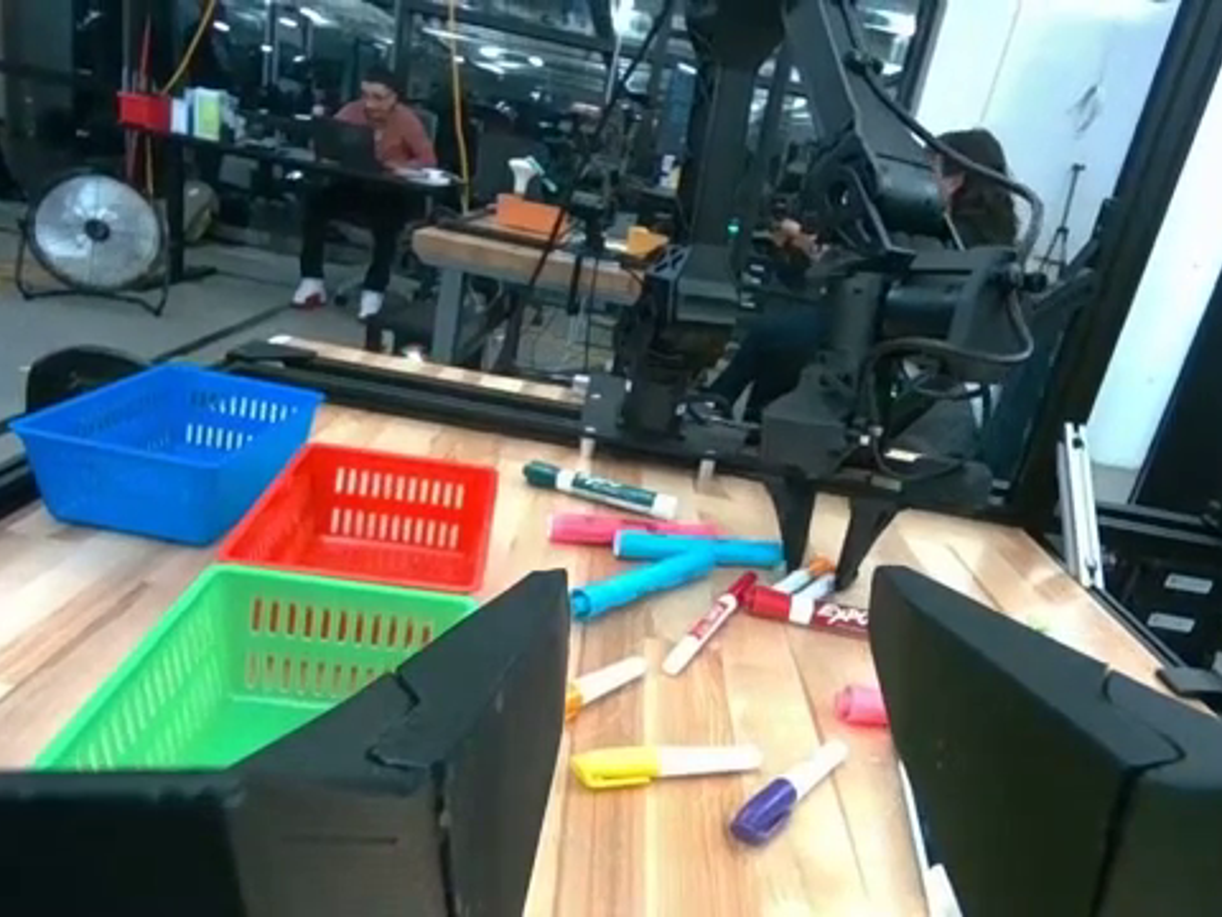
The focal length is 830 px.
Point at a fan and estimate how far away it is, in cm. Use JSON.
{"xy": [95, 227], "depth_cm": 335.8}
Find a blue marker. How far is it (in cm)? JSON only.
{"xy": [683, 569], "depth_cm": 52.5}
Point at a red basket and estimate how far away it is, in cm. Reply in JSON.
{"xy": [378, 518], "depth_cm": 50.2}
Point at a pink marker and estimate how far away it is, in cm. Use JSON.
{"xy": [576, 526], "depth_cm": 56.4}
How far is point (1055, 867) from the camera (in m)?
0.068
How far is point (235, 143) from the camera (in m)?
3.342
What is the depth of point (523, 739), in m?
0.081
